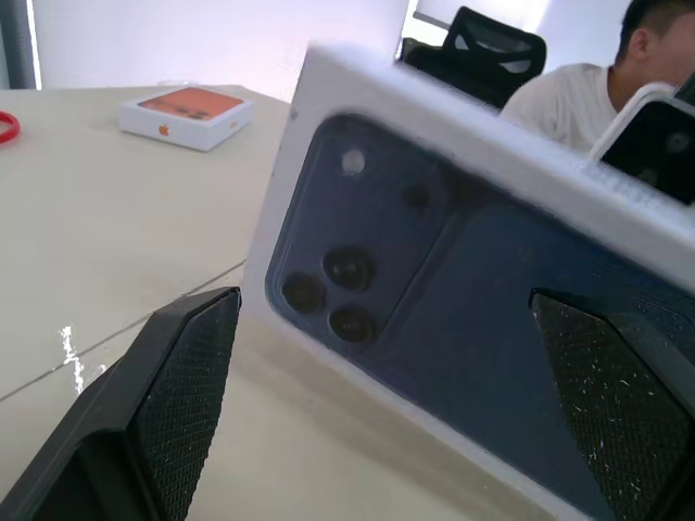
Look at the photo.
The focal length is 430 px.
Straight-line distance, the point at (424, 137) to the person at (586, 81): 1.049 m.
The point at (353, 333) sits 0.147 m from the camera.
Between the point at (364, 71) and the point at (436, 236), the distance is 0.049 m.
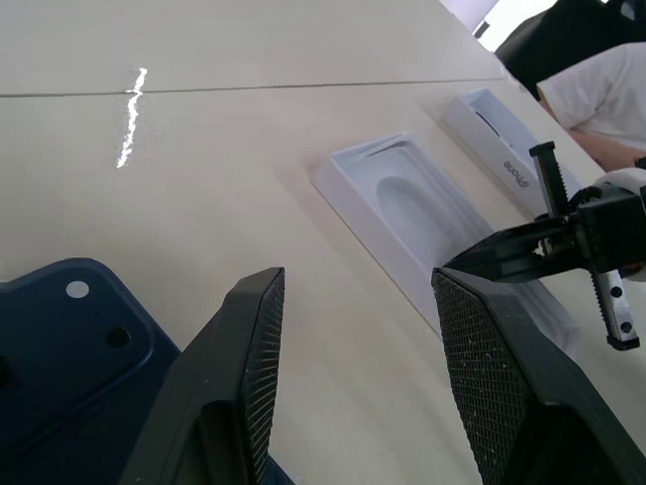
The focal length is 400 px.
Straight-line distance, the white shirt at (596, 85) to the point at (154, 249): 1.055 m.
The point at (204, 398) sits 0.059 m from the camera.
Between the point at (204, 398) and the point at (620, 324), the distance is 0.249 m.
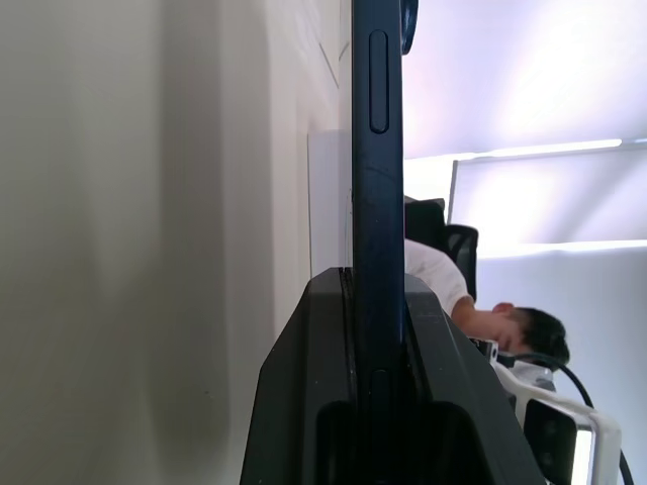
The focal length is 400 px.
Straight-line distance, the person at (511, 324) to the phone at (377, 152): 0.950 m.
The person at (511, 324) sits 0.898 m from the camera.
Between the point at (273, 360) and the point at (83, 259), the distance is 0.040 m.
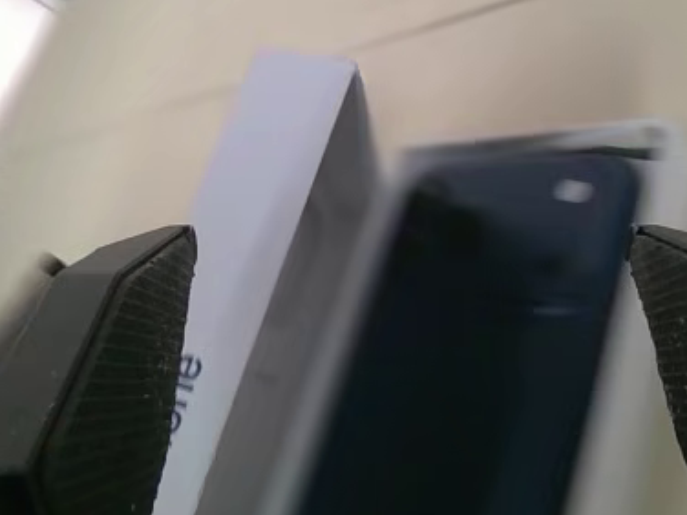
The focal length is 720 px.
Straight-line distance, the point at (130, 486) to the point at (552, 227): 0.131 m.
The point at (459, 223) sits 0.201 m from the camera.
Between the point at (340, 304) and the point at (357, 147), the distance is 0.050 m.
